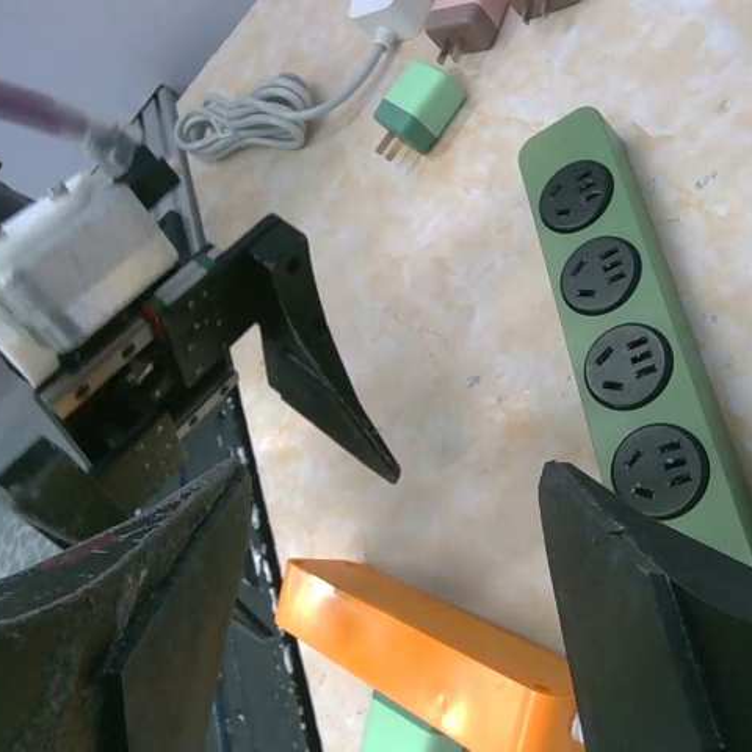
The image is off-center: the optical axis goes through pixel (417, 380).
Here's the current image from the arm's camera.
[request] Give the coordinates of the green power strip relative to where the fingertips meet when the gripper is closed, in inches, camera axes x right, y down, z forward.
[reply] [3.8, 0.4, 4.0]
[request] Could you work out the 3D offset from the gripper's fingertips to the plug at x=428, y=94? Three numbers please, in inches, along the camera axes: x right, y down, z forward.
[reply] [0.4, -7.6, 10.2]
